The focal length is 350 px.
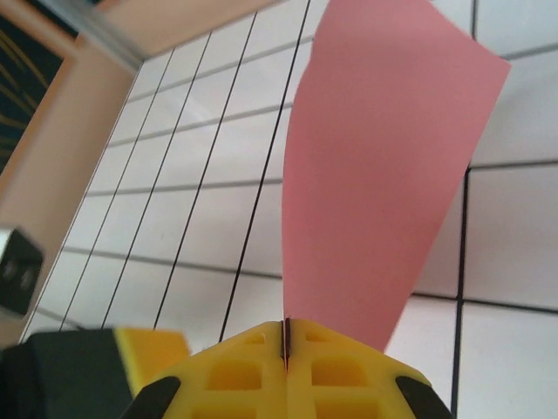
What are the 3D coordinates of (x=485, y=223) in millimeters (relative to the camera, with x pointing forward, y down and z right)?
(239, 7, 145)

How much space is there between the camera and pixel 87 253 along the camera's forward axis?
527 millimetres

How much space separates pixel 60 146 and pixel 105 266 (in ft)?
0.942

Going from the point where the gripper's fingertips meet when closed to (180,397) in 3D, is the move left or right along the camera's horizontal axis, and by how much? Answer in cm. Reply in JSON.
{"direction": "left", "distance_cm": 1.9}

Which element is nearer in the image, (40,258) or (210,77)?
(40,258)

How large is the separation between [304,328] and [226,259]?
0.937ft

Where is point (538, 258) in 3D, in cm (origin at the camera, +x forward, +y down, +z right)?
(21.5, 2.9, 16.4)

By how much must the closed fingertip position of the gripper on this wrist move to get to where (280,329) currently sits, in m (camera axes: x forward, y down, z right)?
(-0.010, -0.006, -0.002)

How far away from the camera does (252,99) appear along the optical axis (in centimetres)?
44.8

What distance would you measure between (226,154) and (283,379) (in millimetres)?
390

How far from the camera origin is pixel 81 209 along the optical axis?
0.598 meters

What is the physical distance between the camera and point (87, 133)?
66.0cm

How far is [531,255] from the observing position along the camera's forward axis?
8.55 inches

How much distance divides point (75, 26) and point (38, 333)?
2.264ft

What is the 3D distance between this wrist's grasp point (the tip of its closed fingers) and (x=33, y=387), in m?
0.126

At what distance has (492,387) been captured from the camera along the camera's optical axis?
0.203m

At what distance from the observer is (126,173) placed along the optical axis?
1.828ft

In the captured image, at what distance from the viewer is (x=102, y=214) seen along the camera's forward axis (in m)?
0.549

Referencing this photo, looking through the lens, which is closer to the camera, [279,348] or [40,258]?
[279,348]

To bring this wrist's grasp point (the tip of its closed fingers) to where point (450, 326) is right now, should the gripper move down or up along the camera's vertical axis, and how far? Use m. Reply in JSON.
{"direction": "down", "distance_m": 0.041}

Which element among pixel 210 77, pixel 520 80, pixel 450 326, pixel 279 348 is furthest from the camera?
pixel 210 77

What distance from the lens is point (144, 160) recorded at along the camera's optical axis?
0.541 m

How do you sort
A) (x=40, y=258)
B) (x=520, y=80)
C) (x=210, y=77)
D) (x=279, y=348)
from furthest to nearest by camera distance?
(x=210, y=77)
(x=520, y=80)
(x=40, y=258)
(x=279, y=348)

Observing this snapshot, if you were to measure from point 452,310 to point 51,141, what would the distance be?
67.7cm

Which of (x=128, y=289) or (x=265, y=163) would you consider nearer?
(x=265, y=163)

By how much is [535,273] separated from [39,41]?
78.3cm

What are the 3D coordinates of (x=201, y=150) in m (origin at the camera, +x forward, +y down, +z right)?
(0.465, -0.085, -0.104)
